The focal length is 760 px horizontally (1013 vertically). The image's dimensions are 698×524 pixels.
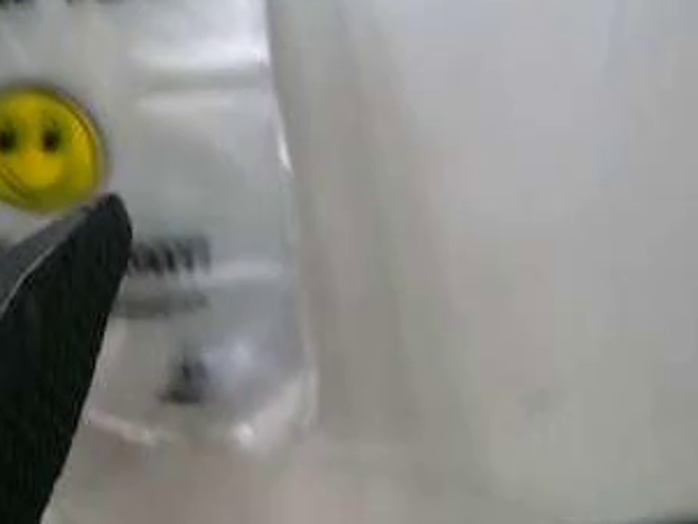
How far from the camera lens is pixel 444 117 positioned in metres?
0.51

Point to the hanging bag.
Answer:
[45,110]

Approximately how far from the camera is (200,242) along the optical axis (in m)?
0.47

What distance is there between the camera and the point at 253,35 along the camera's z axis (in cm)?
43.0

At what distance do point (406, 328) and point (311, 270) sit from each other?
80 millimetres

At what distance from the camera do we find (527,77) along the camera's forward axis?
0.51 metres

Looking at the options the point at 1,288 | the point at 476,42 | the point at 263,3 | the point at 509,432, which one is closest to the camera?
the point at 1,288

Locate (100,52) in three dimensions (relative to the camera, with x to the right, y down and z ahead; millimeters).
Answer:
(-147, -93, 445)

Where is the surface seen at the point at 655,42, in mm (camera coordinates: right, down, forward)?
(208, -112, 502)

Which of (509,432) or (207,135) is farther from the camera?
(509,432)

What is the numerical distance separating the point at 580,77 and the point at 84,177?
33.1 centimetres

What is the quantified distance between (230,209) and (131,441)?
0.666 feet

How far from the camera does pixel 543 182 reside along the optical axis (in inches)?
20.94

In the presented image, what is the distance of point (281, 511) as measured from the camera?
61.6cm

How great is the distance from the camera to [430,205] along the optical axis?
1.752 feet

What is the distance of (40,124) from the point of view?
472mm

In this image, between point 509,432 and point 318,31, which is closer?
point 318,31

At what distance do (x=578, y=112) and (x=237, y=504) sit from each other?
1.138 ft
